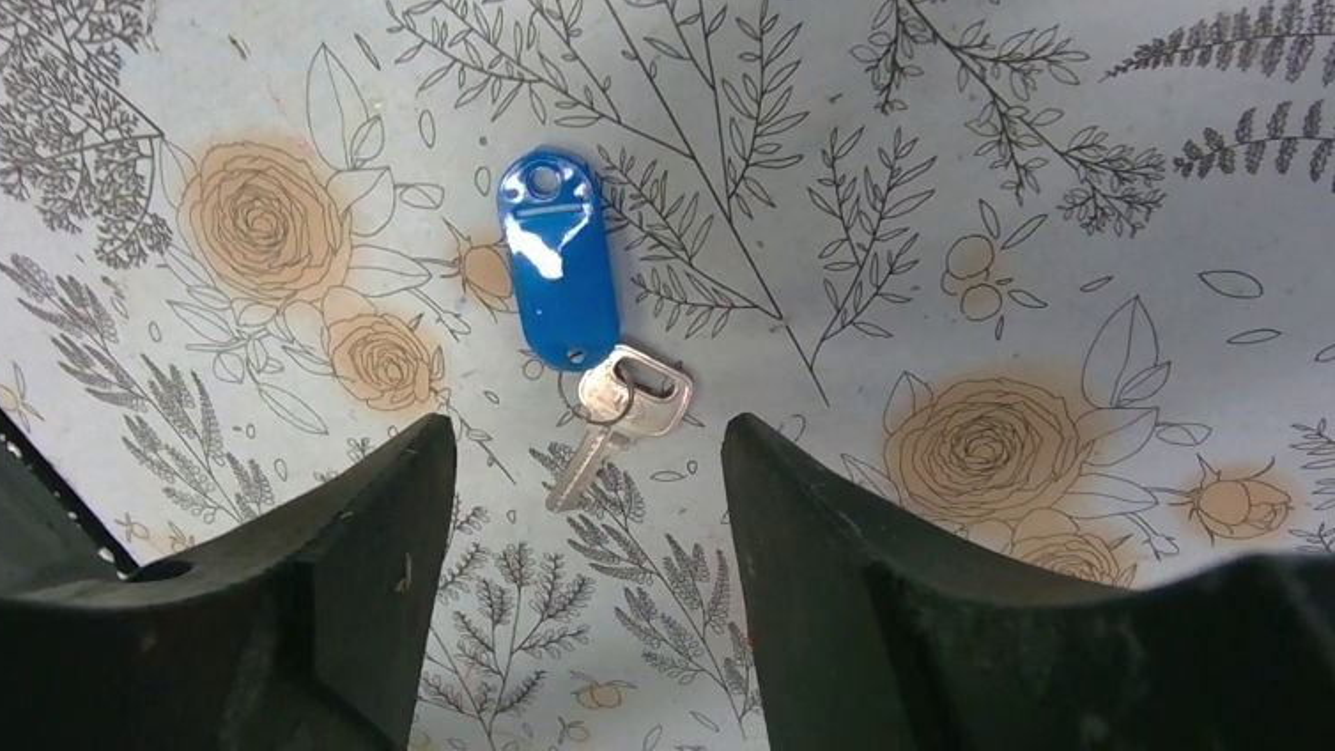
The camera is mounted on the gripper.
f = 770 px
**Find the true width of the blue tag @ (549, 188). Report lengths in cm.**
2.1 cm

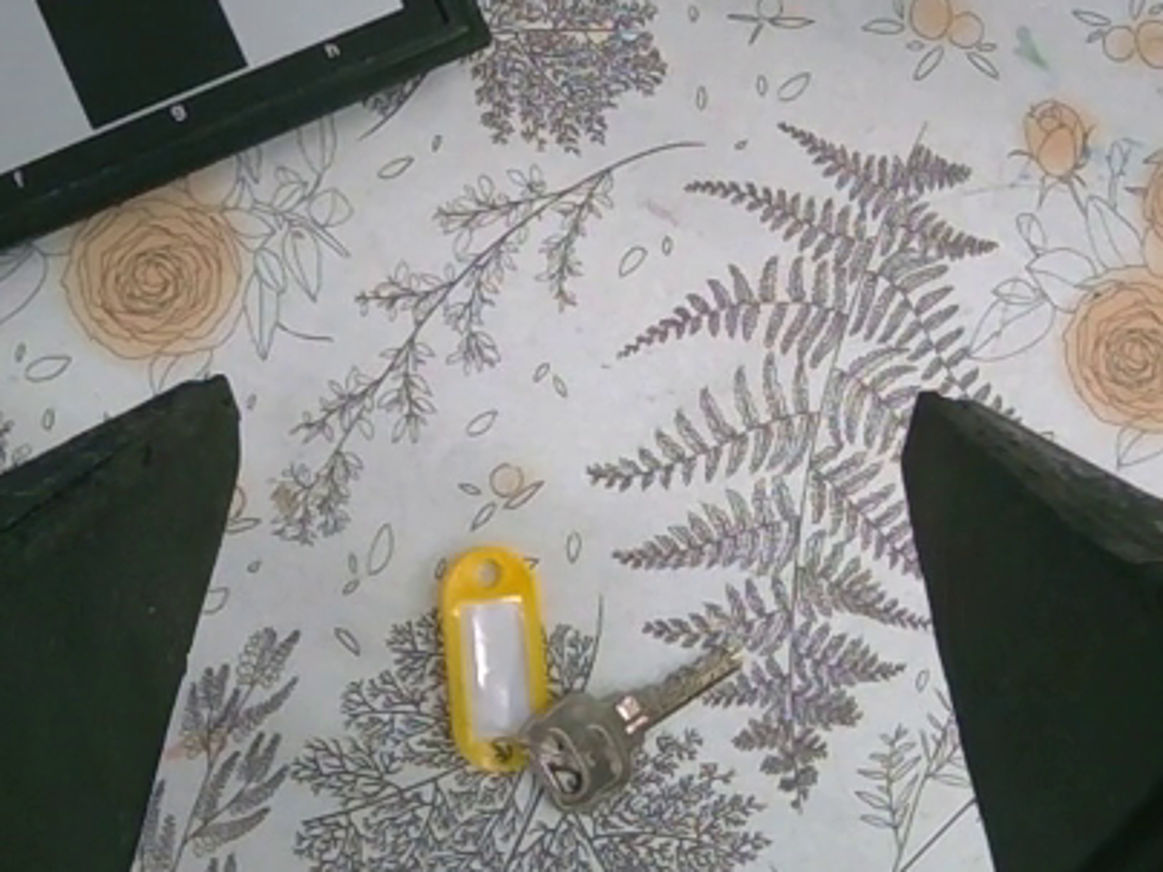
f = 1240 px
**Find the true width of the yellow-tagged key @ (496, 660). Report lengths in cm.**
2.2 cm

